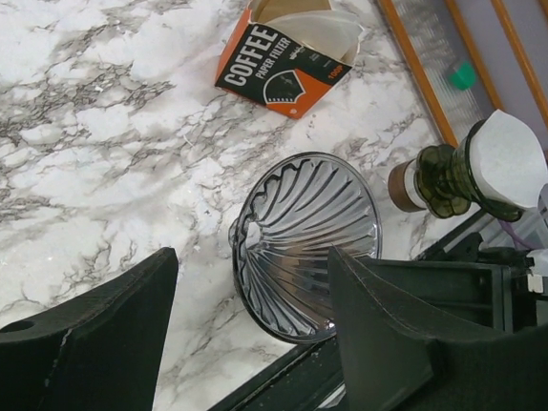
Prompt: Find the real distance, not the image one, between the spot at pixel (257, 10) and the spot at pixel (279, 105). Answer in cm. Just the number.
Response: 14.6

Prompt: Checking: how far is the spot at pixel (173, 165) from my camera right now, in cm? Just the number.
Response: 46.6

Prompt: So which is further, the spot at pixel (269, 136) or the spot at pixel (509, 180)?
Response: spot at pixel (269, 136)

Prompt: Determine whether the spot at pixel (257, 10) is positioned at a distance of less than 70 centimeters from the camera. Reply YES or NO.
Response: YES.

Prompt: Quick one: depth of the spot at pixel (279, 105), in cm? Just the number.
Response: 52.4

Prompt: how far away is the spot at pixel (134, 396) from the camera in this shot
Answer in cm. Just the number.
Response: 9.9

Prompt: Give the depth of the spot at pixel (480, 245) relative to the camera. Answer in cm. Just the number.
Response: 67.8

